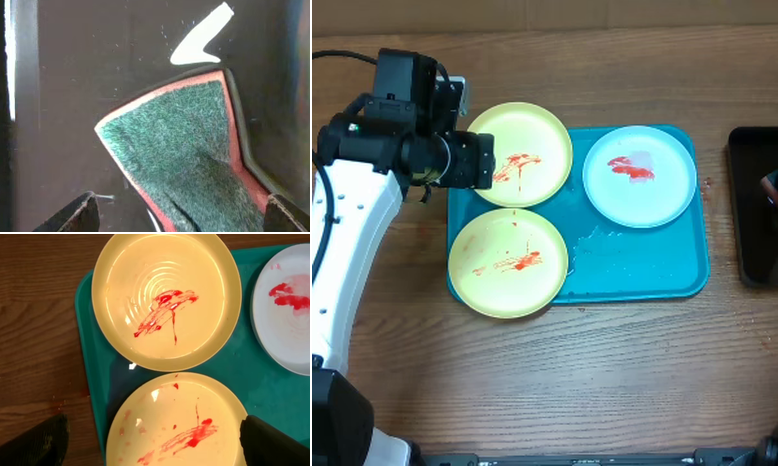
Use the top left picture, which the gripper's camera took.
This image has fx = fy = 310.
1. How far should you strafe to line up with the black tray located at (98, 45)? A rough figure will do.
Left: 4 centimetres.
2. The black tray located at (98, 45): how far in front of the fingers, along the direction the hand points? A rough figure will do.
Approx. 6 centimetres.
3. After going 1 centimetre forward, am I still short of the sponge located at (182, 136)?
Yep.
